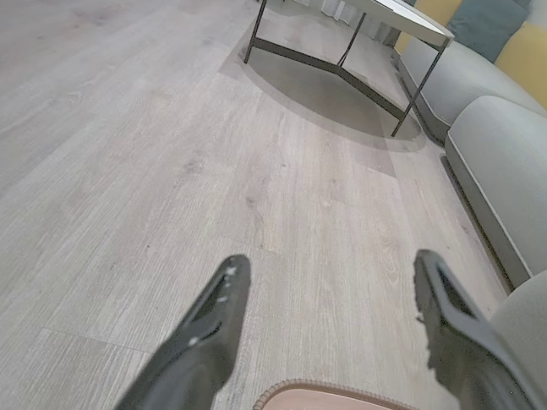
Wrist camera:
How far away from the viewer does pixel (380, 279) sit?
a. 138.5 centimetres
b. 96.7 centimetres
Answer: b
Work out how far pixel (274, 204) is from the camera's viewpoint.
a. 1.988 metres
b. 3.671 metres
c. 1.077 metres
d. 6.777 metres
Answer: c
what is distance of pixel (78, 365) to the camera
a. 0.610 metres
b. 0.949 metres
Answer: a
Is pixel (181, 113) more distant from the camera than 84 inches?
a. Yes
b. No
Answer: b
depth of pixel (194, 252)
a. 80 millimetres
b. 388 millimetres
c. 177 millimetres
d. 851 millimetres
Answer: d
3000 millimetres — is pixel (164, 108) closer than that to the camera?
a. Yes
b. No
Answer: a
